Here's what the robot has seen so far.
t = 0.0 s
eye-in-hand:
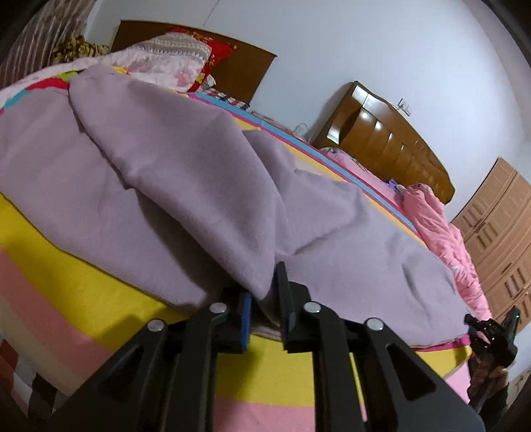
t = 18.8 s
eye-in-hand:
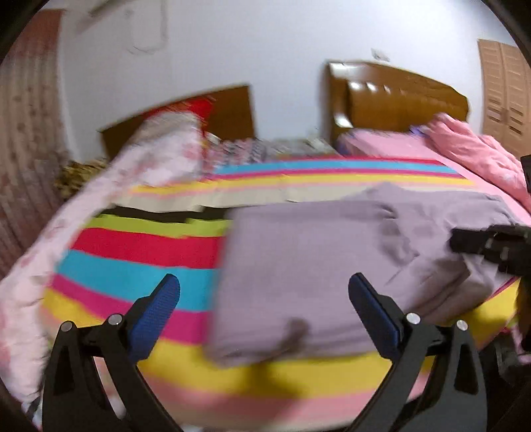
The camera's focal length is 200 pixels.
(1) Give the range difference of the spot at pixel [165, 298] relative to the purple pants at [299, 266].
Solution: -0.104 metres
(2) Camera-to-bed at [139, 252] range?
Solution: 0.273 metres
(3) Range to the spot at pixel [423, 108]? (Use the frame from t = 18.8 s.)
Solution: 1.163 metres
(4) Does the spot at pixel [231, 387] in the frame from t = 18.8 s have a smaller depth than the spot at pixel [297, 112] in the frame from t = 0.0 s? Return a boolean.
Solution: True
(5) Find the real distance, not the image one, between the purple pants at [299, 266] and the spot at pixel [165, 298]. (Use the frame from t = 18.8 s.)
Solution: 0.132 metres
